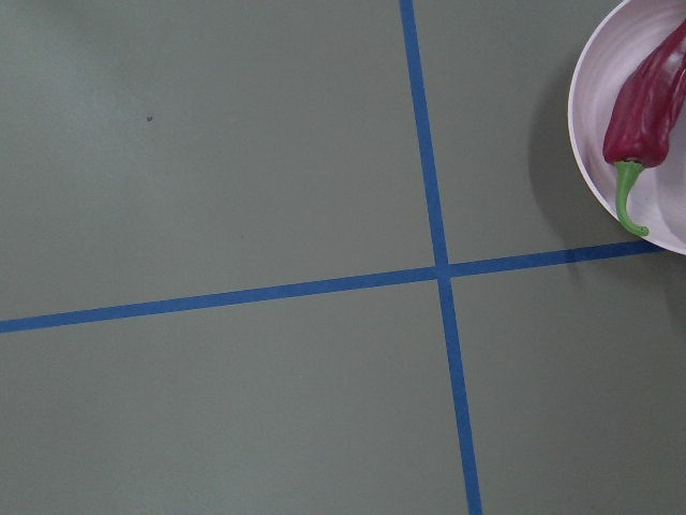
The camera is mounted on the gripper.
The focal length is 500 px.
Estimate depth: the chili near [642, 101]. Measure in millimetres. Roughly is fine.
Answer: 329 mm
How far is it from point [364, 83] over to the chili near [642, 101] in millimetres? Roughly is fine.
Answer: 194 mm
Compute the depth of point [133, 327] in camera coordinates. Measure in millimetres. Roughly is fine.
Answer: 406 mm
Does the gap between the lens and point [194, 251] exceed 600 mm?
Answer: no
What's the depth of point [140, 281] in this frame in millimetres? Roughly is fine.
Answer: 406 mm
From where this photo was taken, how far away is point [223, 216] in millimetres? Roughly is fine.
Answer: 400 mm
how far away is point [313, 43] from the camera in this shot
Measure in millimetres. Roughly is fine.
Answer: 395 mm
